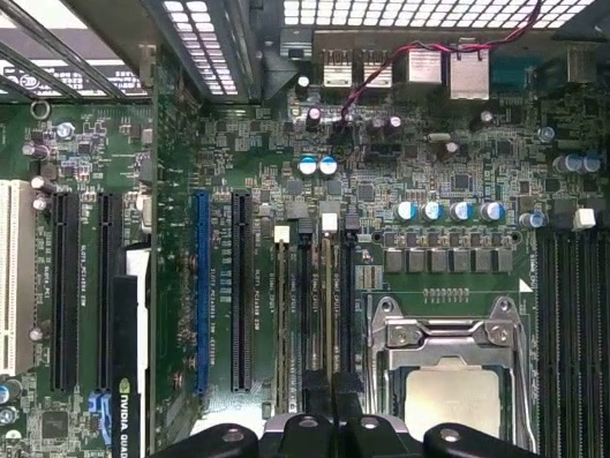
1. which is deeper point (30, 0) or point (552, 216)
point (552, 216)
2. From where this photo was taken, how far away is the white latch @ (328, 223)? Report lengths in mm. Roughly is fine.
197 mm
3. Relative to the camera, is point (343, 180) farther off than point (211, 61)? True or false?
true
4. Are the camera and point (582, 312) separated by more than 100 mm? True or false?
true
5. Compute the norm of the vector from point (582, 312) to the white latch @ (328, 223). Report lengths in mm. Roughly is fine.
131 mm
